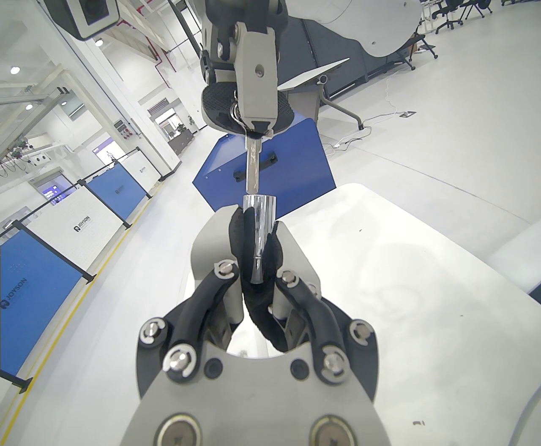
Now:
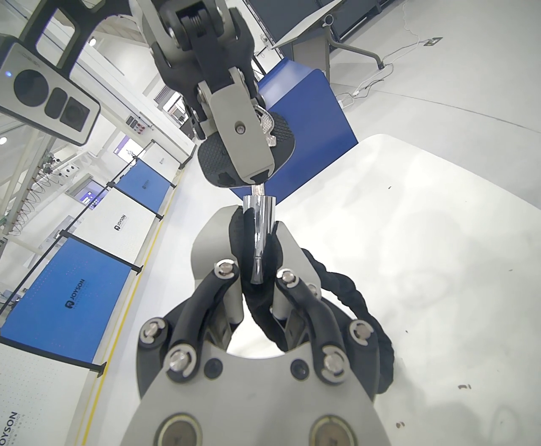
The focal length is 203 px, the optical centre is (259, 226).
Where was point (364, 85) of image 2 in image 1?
[344, 140]
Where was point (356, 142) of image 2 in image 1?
[335, 186]
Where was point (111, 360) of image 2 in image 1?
[39, 376]
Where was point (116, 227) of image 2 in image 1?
[76, 228]
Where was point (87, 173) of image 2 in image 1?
[58, 167]
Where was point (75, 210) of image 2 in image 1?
[35, 202]
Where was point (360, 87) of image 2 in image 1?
[341, 141]
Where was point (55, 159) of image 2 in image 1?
[27, 145]
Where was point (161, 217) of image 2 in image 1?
[128, 226]
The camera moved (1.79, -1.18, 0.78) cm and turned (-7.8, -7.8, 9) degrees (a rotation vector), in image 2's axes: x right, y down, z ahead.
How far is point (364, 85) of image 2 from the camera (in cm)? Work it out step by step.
Match in image 1: (344, 140)
Lens distortion: too large to triangulate
Depth by eye ≈ 205.7 cm
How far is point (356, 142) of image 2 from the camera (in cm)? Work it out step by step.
Match in image 1: (335, 186)
Lens distortion: small
With the camera's turn undone = (335, 186) rotated by (7.8, 7.8, -9) degrees = (362, 138)
Shift in x = 362 − 356 = 6 px, too small to triangulate
Depth by eye ≈ 59.3 cm
